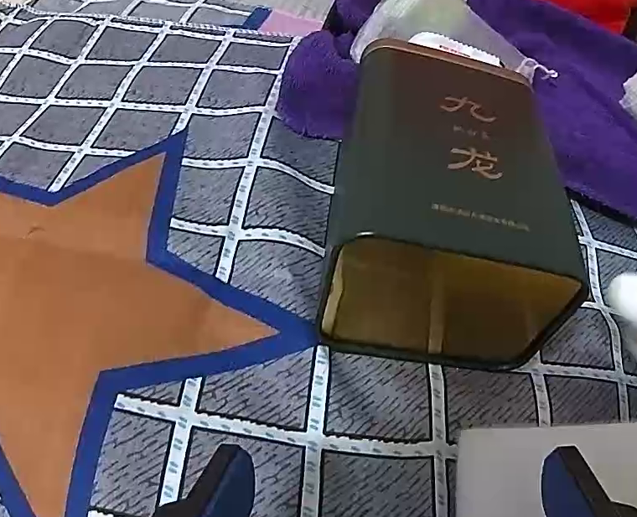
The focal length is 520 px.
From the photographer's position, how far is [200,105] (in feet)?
0.85

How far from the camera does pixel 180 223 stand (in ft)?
0.68

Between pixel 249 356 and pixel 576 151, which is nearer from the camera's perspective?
pixel 249 356

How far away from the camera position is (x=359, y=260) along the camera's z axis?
146mm

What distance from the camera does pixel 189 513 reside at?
0.09 m

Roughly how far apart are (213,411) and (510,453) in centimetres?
9.4

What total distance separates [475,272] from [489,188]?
0.097ft

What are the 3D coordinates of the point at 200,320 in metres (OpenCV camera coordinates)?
(-0.043, 0.021, 0.182)

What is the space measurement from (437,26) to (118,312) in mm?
240

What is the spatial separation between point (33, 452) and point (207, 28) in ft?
0.87

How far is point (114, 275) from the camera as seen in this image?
0.615 feet

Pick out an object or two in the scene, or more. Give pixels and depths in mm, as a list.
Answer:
- green tin (453, 192): 151 mm

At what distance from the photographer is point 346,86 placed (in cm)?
23.4

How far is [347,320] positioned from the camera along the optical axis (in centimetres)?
17.2

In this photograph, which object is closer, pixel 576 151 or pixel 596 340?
pixel 596 340

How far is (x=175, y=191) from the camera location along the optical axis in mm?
218

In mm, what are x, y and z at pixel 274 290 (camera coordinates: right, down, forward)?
(-17, 12, 193)

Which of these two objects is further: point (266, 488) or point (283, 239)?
point (283, 239)
